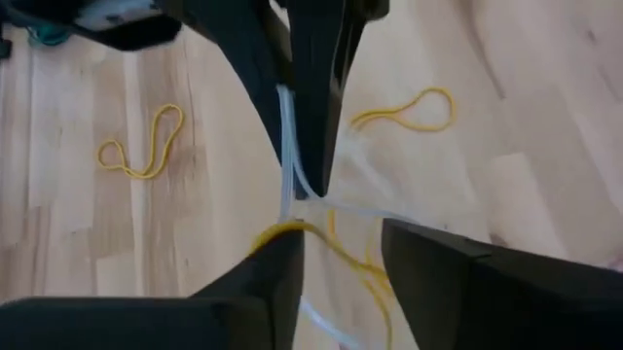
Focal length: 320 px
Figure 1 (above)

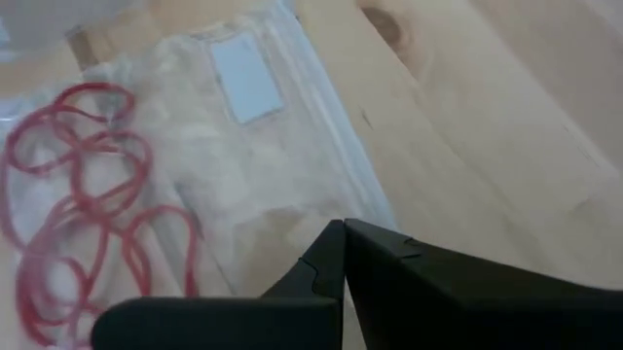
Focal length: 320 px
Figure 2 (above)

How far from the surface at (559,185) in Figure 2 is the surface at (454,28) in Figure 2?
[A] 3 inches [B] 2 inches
A
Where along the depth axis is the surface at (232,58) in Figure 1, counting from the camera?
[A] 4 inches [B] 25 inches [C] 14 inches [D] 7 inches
A
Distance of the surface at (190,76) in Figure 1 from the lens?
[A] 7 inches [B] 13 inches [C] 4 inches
B
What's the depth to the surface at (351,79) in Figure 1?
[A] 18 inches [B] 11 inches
B
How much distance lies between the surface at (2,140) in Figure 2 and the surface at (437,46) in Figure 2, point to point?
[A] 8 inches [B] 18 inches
A
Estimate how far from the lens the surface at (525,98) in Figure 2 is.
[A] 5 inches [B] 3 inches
A
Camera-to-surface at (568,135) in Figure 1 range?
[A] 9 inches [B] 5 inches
A
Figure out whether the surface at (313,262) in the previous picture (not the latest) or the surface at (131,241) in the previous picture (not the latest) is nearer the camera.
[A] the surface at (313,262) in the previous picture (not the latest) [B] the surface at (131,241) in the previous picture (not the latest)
A
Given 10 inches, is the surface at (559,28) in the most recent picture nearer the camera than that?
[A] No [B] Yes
B
